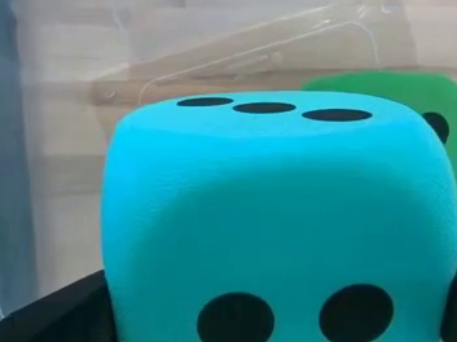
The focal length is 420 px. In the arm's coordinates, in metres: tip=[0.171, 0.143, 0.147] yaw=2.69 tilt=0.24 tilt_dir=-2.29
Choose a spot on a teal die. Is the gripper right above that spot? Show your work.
Teal die: at (281, 200)
Going straight down, the gripper lands at: (282, 278)
Gap right in the picture ~ -0.005 m
Gap up in the picture ~ 0.023 m
Picture right, in the arm's axes = (cos(yaw), sin(yaw)) = (cos(2.69), sin(2.69)) = (-0.900, 0.436)
Picture up, in the arm's axes = (-sin(yaw), cos(yaw)) = (-0.436, -0.900)
Move = gap right * picture right + gap up * picture up = -0.005 * (-0.900, 0.436) + 0.023 * (-0.436, -0.900) = (-0.006, -0.023) m
Target = tip + move = (0.171, 0.143) + (-0.006, -0.023) = (0.165, 0.120) m
Length of the move = sqrt((-0.006)**2 + (-0.023)**2) = 0.024 m
Lined up (within 0.02 m)? 0.024 >= 0.02, so no
